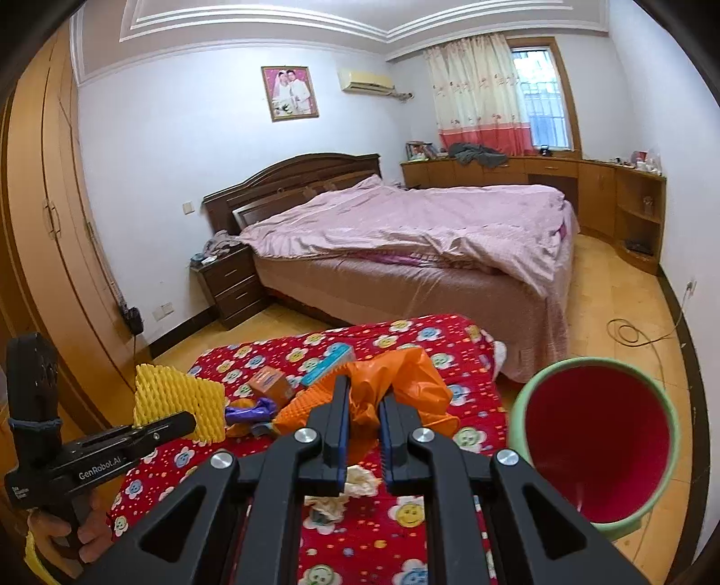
[INFO] 3D distance between the surface at x=225, y=458 and the surface at x=403, y=290: 1.01 metres
[INFO] foreground pick, the surface at x=575, y=204 vs the surface at x=269, y=245: the surface at x=269, y=245
[INFO] farther from viewpoint the surface at x=403, y=290 vs the surface at x=393, y=444: the surface at x=403, y=290
[INFO] lens-to-surface at x=225, y=458 distance: 0.06 metres
[INFO] depth to the surface at x=213, y=208: 1.88 metres
[INFO] range the surface at x=575, y=204 to the surface at x=393, y=444: 3.22 metres
[INFO] the surface at x=180, y=339 distance from the surface at x=213, y=208: 1.10 metres
[INFO] the surface at x=180, y=339 distance to camera: 1.92 metres
